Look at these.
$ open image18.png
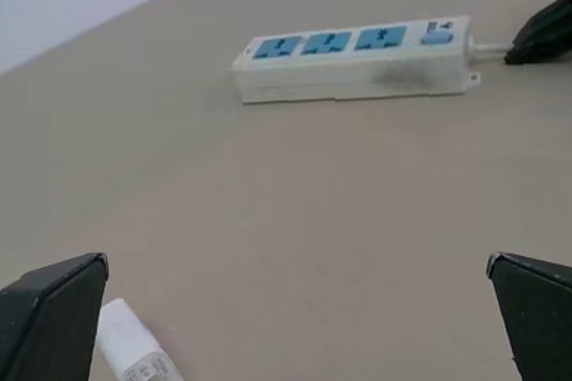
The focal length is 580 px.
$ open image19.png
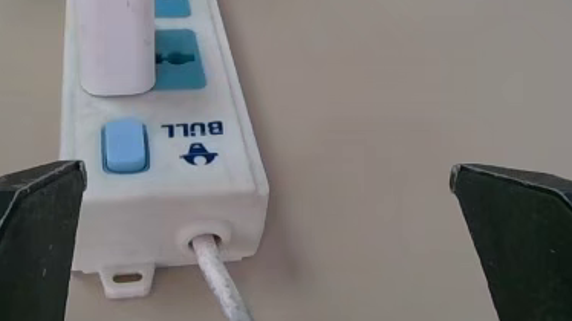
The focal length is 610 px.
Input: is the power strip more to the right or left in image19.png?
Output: left
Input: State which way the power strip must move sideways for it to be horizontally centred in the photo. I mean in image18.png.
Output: left
